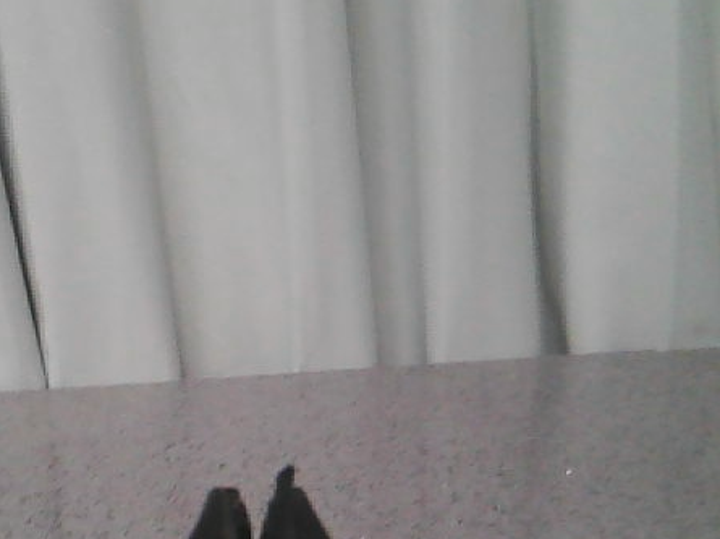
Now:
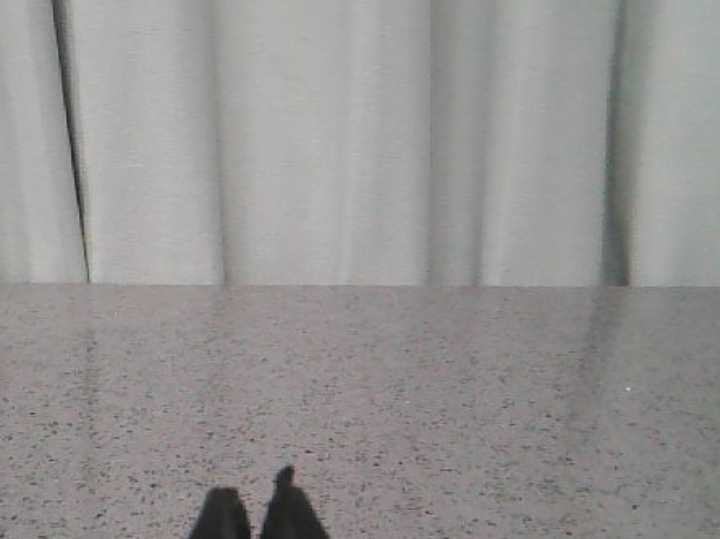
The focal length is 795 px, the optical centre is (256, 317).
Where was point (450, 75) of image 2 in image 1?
[381, 167]
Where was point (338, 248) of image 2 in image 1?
[290, 336]
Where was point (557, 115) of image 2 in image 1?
[484, 200]
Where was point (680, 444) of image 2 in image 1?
[617, 528]
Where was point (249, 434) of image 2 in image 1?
out of view
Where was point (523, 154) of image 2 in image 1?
[456, 238]
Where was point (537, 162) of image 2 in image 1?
[470, 244]
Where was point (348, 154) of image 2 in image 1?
[291, 249]
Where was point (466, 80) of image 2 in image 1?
[397, 171]
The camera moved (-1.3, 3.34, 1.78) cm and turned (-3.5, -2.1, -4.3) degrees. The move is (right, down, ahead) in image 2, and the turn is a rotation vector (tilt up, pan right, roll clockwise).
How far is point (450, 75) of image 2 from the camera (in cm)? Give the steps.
Same point in image 1: (381, 167)
Lens distortion: small
With the camera's turn undone = (381, 167) rotated by (3.5, 2.1, 4.3) degrees = (426, 126)
Shift in y = 126 - 75 = 51 px
Pixels from centre = 126 - 317 = -191 px
Depth = (focal length × move down - pixels from centre × move ahead) / shift = (795 × 3.34 - (-191) × 1.78) / 51 = (2655.3 - (-339.98)) / 51 = 2995.28 / 51 = 58.7 cm
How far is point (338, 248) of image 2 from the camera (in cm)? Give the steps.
Same point in image 1: (290, 336)
Lens distortion: small
With the camera's turn undone = (290, 336) rotated by (3.5, 2.1, 4.3) degrees = (320, 291)
Shift in y = 291 - 248 = 43 px
Pixels from centre = 291 - 317 = -26 px
Depth = (focal length × move down - pixels from centre × move ahead) / shift = (795 × 3.34 - (-26) × 1.78) / 43 = (2655.3 - (-46.28)) / 43 = 2701.58 / 43 = 62.8 cm
